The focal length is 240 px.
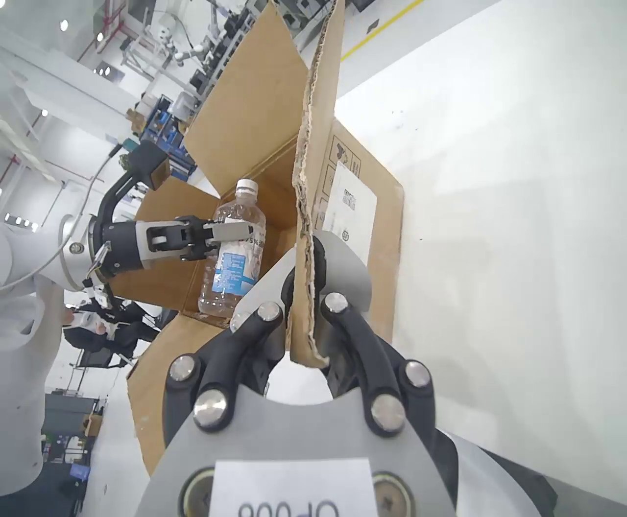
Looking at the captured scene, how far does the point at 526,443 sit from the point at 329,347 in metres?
0.204

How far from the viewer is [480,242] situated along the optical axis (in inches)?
9.09

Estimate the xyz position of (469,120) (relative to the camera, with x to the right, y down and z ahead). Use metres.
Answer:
(0.214, -0.170, 0.286)

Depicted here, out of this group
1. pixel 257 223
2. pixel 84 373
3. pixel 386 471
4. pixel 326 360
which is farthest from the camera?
pixel 84 373

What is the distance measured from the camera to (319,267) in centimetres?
11.1

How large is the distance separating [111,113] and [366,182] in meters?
5.907

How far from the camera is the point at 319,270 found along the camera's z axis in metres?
0.110

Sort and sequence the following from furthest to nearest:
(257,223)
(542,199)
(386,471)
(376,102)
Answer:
(376,102) > (257,223) > (542,199) > (386,471)

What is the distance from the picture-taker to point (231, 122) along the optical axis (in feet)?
1.032

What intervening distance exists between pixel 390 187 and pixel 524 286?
0.166 meters

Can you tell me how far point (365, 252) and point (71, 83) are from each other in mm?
6212

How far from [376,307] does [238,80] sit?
1.004 feet

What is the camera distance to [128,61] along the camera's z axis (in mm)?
4042

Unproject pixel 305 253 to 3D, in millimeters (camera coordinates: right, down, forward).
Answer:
(0, 1, 104)

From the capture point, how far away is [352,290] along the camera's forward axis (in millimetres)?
106

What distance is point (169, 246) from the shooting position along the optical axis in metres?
0.246

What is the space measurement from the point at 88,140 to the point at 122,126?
3.646 feet

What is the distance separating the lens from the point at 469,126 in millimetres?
284

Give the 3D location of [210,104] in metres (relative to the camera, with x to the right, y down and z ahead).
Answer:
(-0.127, -0.200, 0.313)

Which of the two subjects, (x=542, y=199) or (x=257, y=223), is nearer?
(x=542, y=199)

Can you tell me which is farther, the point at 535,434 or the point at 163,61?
the point at 163,61

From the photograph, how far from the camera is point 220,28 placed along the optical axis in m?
3.686
